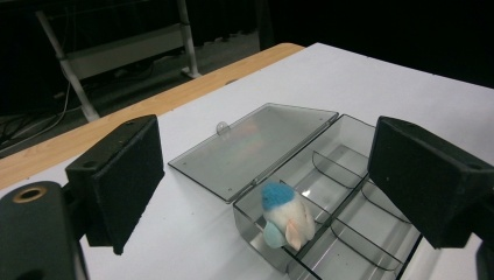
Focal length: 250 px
The span of the toy seen at (x=290, y=225) from edge to edge is 3.8 cm.
The estimated distance from the box seen at (x=301, y=147) to the toy seen at (x=290, y=225) is 10.1 cm.
